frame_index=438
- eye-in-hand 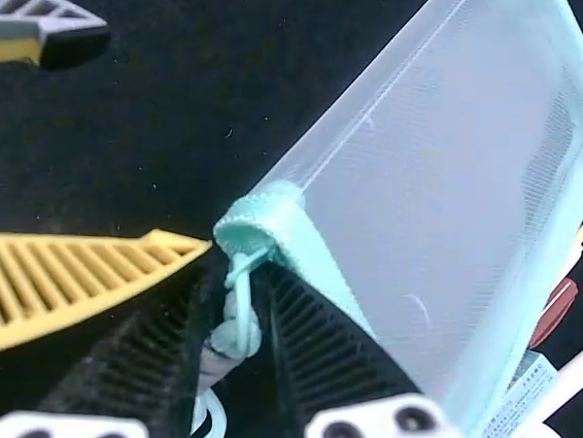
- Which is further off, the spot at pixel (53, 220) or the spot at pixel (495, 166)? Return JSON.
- {"value": "spot at pixel (495, 166)"}
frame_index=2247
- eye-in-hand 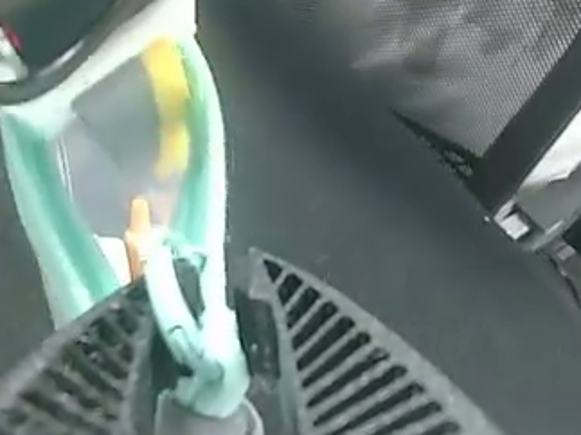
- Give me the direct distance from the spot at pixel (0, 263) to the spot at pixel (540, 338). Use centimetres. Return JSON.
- {"value_cm": 31.1}
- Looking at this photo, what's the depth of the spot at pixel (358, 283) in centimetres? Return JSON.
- {"value_cm": 46.5}
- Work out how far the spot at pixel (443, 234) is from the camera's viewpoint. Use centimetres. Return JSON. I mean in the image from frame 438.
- {"value_cm": 23.1}
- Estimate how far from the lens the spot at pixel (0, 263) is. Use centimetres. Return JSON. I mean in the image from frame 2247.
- {"value_cm": 38.0}
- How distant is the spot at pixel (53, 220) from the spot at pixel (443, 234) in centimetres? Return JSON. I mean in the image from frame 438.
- {"value_cm": 18.2}
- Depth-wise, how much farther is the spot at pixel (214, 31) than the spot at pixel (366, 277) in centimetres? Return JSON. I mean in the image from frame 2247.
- {"value_cm": 9.6}
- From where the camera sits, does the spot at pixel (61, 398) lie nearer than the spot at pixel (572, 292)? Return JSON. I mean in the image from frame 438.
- {"value": true}
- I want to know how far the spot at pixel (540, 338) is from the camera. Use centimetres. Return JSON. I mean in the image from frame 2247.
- {"value_cm": 49.7}
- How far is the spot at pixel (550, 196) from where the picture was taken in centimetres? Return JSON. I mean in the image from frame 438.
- {"value_cm": 25.4}
